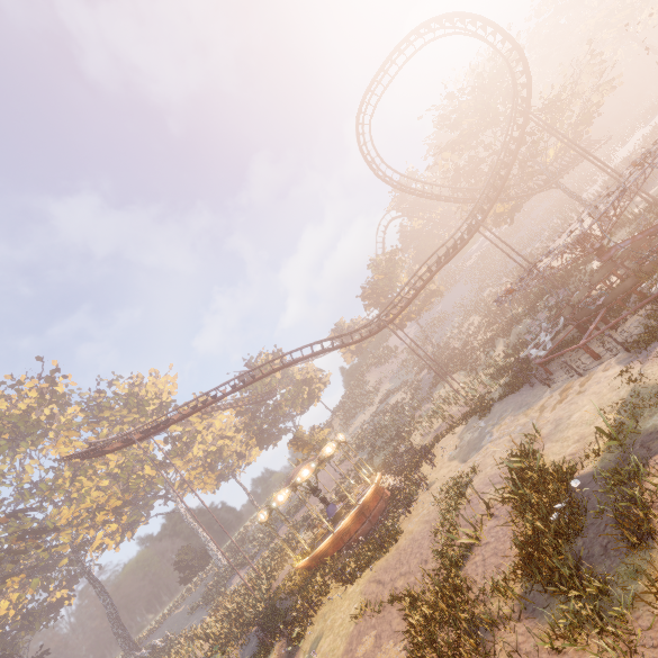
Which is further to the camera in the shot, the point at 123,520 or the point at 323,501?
the point at 123,520

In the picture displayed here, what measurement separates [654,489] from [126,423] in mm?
58846

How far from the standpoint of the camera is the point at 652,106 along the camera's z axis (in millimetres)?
52715

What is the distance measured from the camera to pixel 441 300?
246 ft

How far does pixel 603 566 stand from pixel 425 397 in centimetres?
3348

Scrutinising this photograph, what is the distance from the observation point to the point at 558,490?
27.3 feet

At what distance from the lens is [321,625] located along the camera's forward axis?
558 inches

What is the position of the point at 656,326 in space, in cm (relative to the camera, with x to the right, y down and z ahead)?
(1052, -6, 1129)

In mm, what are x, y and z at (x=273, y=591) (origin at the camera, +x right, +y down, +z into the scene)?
(-3575, 17249, 23366)

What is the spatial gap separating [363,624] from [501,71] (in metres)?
44.7

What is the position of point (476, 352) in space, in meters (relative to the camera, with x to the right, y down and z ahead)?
(15.13, 2.47, 36.36)

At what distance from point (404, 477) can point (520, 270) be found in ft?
111

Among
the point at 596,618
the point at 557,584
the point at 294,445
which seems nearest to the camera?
the point at 596,618

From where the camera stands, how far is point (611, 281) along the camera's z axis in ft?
73.2

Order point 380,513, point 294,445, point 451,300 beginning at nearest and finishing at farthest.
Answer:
1. point 380,513
2. point 294,445
3. point 451,300

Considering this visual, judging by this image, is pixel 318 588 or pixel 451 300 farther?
pixel 451 300

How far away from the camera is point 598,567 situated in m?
6.05

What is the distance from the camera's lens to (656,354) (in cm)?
985

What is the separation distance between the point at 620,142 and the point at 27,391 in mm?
96788

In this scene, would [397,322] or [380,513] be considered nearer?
[380,513]

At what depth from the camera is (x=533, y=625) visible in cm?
617

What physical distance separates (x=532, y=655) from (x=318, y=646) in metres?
10.3

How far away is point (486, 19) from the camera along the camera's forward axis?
82.8ft
